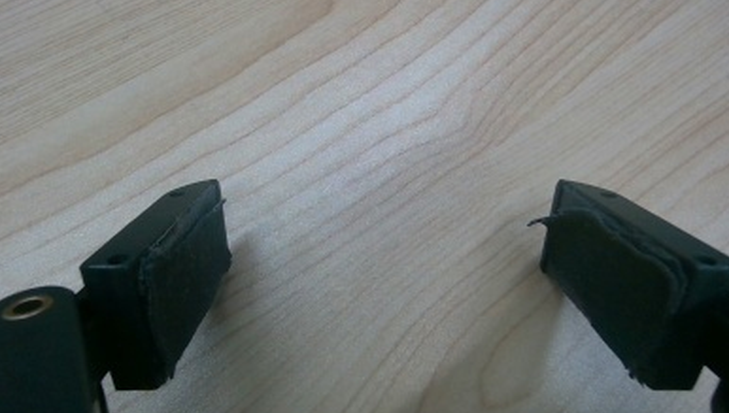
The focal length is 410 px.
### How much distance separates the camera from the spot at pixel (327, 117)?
It's about 12.5 cm away.

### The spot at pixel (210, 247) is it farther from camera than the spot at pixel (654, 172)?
No

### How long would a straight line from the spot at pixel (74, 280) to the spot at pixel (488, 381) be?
Looks like 10.3 cm.

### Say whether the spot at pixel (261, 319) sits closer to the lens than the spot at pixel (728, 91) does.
Yes

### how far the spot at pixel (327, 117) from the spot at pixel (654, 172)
About 9.7 cm, straight-line.

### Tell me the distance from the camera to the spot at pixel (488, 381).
I'd say 9.3 cm.

